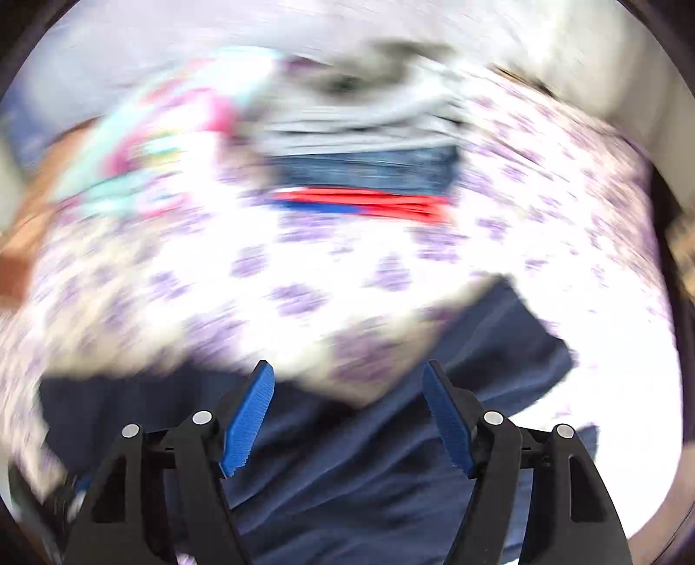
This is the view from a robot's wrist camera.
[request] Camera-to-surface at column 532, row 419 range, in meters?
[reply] ~0.228 m
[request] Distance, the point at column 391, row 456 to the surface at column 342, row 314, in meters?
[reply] ~0.151 m
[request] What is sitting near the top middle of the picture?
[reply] It is a stack of folded fabric items.
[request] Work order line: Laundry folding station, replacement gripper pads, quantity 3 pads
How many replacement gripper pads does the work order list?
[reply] The work order lists 3 pads.
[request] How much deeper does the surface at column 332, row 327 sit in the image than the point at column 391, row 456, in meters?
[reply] ~0.066 m
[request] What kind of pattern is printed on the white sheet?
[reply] Purple floral print
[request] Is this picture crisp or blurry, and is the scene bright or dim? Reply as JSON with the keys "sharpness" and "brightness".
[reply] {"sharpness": "blurry", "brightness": "bright"}
